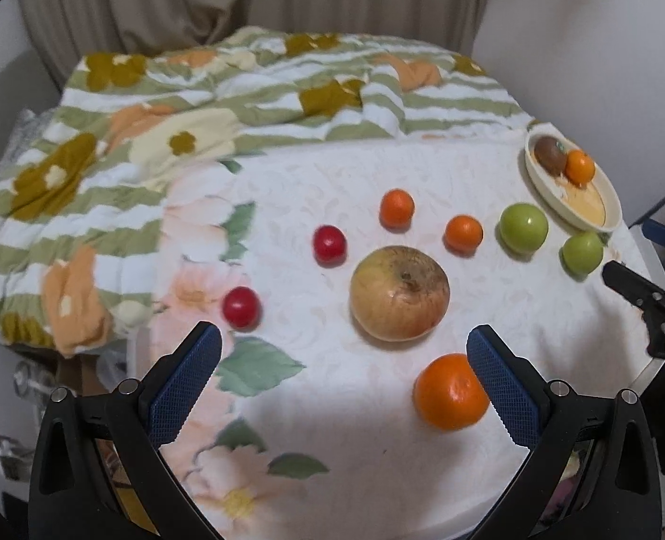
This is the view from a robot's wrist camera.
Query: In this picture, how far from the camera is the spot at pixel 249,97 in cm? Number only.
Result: 65.6
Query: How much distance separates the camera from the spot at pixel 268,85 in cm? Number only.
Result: 66.4
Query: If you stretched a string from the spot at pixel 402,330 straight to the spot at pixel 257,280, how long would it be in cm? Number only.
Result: 13.0
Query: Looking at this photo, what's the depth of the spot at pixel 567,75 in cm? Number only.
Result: 59.3
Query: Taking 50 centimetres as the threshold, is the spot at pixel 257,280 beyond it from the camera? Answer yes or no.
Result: no
